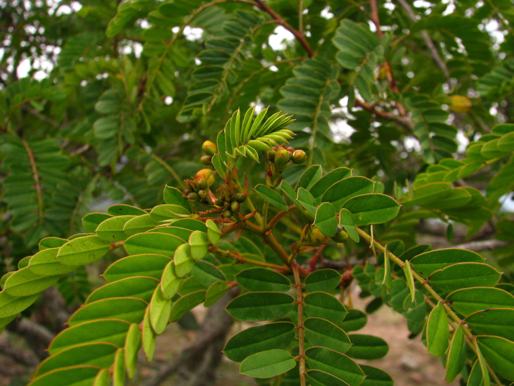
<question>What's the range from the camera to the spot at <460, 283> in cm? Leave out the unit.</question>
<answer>24.1</answer>
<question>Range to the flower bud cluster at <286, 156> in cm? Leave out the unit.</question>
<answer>24.5</answer>
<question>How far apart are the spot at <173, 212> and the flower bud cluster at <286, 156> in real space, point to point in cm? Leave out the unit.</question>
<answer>7.1</answer>
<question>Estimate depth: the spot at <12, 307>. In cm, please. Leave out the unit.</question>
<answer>23.1</answer>
